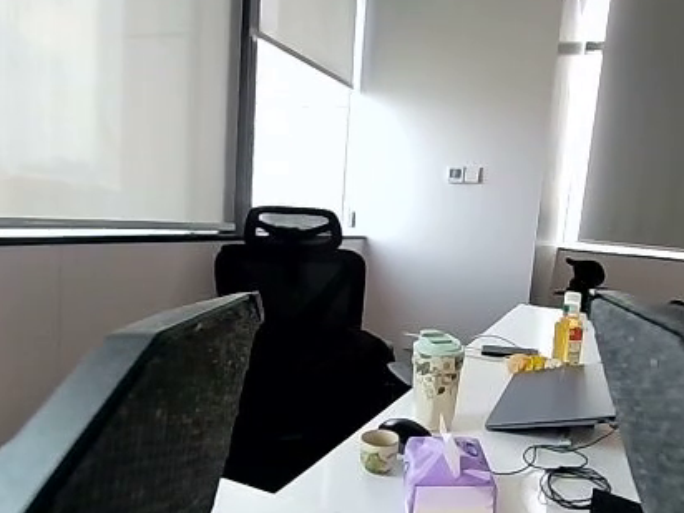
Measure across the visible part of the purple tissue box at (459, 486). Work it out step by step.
Actual size ≈ 9.9 cm
Edge pixels: (405, 486), (495, 486)
Apparent size = 495 - 405 = 90 px
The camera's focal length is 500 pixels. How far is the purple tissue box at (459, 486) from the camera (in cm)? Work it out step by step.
Distance = focal length * actual size / apparent size = 500 * 9.9 / 90 = 55.0 cm
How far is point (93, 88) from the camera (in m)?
1.358
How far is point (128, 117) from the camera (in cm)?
146.3
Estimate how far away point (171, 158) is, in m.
1.616
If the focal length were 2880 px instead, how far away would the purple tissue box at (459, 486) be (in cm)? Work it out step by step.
Distance = focal length * actual size / apparent size = 2880 * 9.9 / 90 = 316.8 cm
